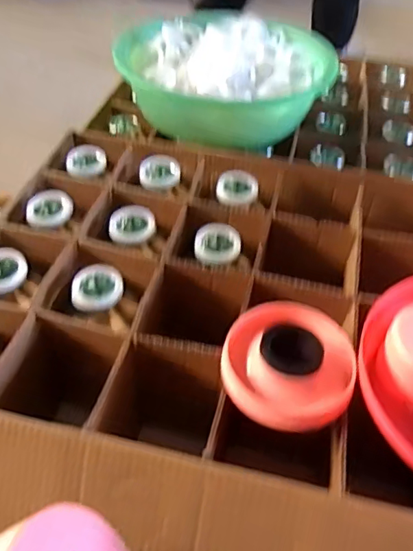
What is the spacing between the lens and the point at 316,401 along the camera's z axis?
486mm

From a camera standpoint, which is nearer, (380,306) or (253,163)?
(380,306)

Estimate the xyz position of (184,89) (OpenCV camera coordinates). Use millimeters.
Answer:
(-33, -275, 746)

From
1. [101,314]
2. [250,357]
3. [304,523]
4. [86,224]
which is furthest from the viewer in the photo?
[86,224]

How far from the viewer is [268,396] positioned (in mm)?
487

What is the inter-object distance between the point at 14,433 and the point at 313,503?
0.884ft

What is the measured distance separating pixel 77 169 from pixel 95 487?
0.457 meters

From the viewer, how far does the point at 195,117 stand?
756mm

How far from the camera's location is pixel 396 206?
0.769m

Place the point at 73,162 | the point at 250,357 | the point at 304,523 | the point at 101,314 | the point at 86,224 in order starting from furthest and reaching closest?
1. the point at 73,162
2. the point at 86,224
3. the point at 101,314
4. the point at 250,357
5. the point at 304,523

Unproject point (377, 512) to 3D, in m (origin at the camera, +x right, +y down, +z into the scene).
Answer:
(0.138, 0.191, 0.433)

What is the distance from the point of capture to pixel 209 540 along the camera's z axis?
0.456m

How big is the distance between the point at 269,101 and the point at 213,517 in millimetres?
552

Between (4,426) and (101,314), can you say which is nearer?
(4,426)

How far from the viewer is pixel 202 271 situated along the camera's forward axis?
61.1cm

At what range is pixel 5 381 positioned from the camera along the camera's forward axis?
532 mm

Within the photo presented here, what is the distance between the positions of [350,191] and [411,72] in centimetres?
46.4

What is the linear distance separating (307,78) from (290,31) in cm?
15.3

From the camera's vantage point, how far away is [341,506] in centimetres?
43.9

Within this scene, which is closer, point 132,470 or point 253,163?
point 132,470

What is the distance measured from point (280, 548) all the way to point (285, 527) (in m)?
0.018

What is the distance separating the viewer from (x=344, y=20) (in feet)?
6.225

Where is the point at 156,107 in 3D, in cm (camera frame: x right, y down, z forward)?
(-7.8, -25.9, 77.6)
